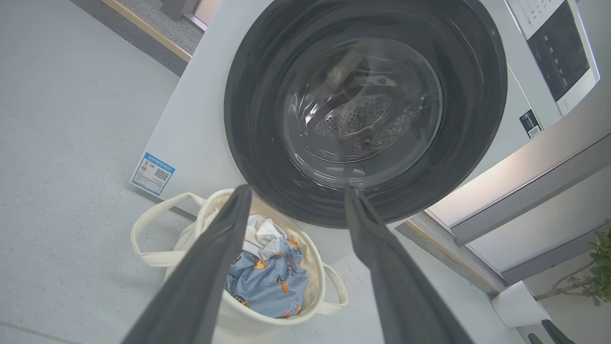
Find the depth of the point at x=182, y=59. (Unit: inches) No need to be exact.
approximately 40in
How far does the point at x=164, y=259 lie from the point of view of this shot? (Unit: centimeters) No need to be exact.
approximately 37cm
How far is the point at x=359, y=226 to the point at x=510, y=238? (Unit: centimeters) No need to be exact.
approximately 268cm
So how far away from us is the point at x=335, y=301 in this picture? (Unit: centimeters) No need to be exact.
approximately 79cm
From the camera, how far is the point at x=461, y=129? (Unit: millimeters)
approximately 424mm
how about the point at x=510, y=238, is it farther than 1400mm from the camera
yes
